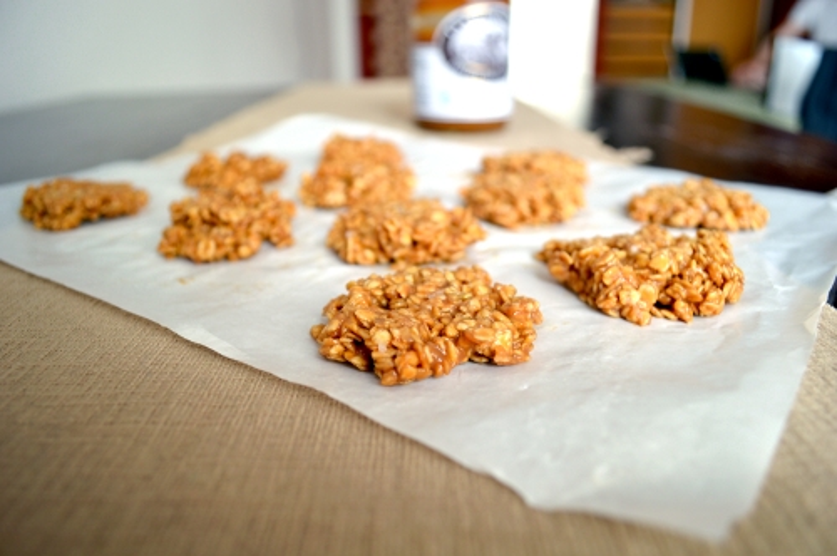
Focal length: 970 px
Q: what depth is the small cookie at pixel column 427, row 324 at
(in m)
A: 0.27 m
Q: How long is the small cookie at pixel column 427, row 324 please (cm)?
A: 6 cm
